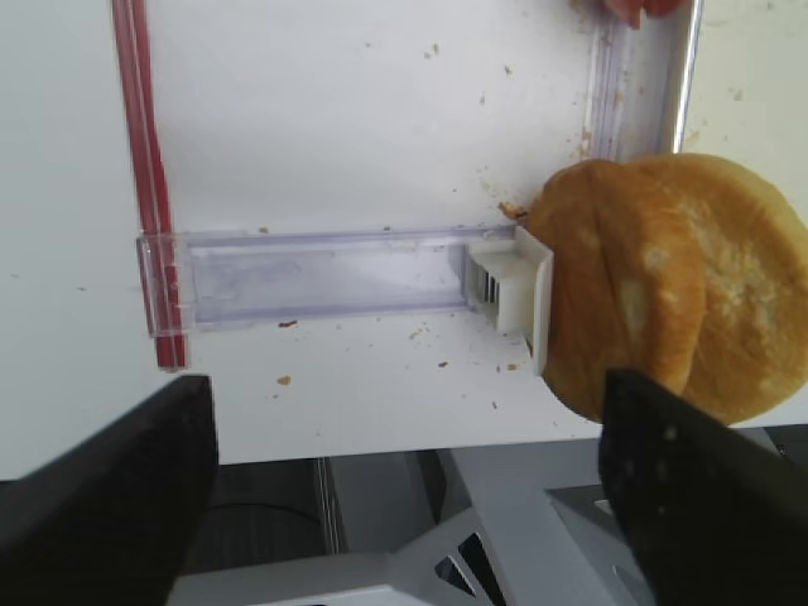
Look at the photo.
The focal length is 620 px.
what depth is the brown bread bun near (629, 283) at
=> Somewhere near 0.176 metres.
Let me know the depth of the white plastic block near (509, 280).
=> Estimated at 0.206 metres.
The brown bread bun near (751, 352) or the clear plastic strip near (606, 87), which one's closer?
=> The brown bread bun.
